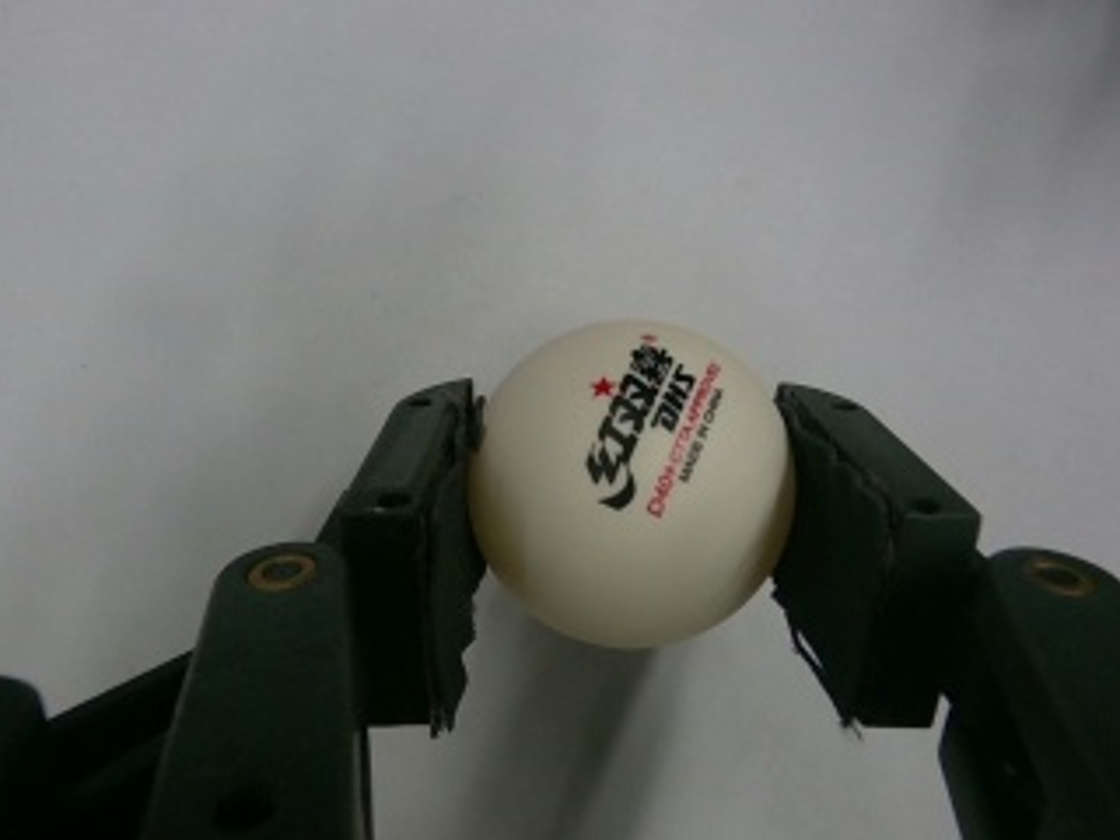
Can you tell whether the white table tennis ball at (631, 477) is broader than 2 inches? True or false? false
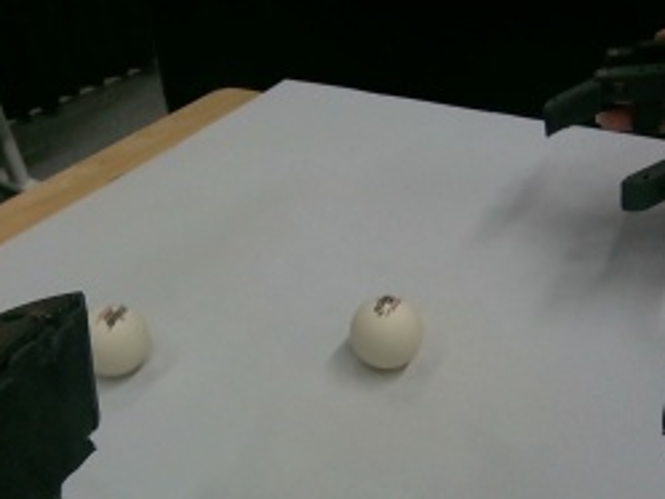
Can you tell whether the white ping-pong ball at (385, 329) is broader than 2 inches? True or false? false
